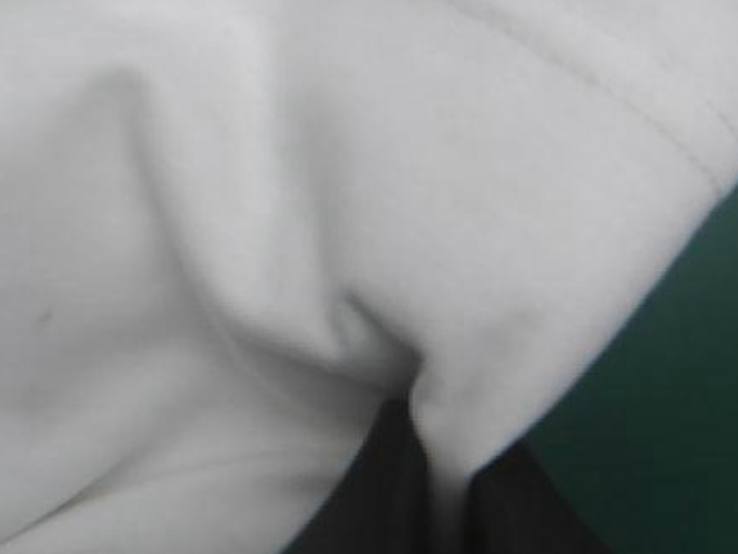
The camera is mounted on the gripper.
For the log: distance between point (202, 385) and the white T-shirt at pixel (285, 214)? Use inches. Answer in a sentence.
The real-world distance between point (202, 385) and the white T-shirt at pixel (285, 214) is approximately 1.3 inches.
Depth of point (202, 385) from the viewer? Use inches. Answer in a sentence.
By my estimate, point (202, 385) is 5.5 inches from the camera.
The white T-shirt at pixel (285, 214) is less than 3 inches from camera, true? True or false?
False.
